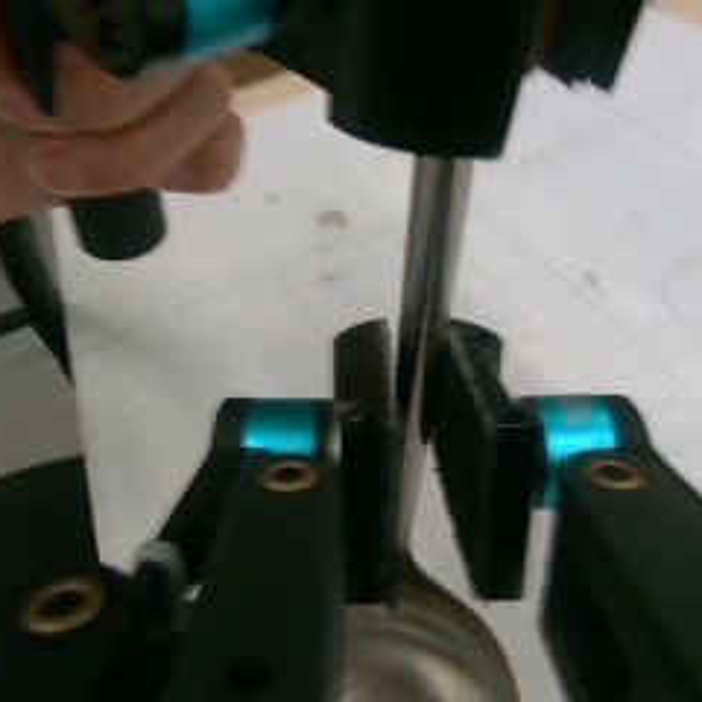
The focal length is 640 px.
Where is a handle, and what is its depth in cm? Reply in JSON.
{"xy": [118, 220], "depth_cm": 15.7}
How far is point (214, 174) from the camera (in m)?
0.153
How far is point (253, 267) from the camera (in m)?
0.373
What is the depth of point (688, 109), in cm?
40.7
